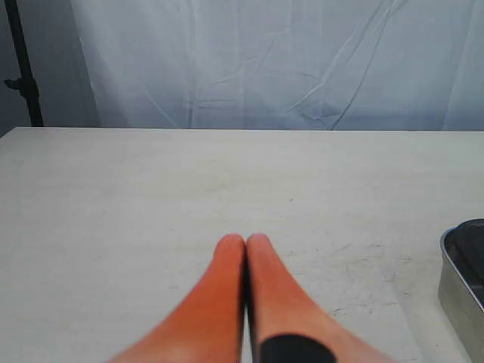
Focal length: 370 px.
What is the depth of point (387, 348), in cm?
30.6
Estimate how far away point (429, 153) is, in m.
0.62
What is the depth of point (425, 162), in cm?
58.6
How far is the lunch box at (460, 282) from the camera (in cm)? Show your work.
Physical size ≈ 9.9 cm
Edge pixels: (460, 224), (460, 340)
Size in the image = 340 − 224 = 116 px
Depth = focal length × physical size / size in the image = 370 × 9.9 / 116 = 31.6 cm
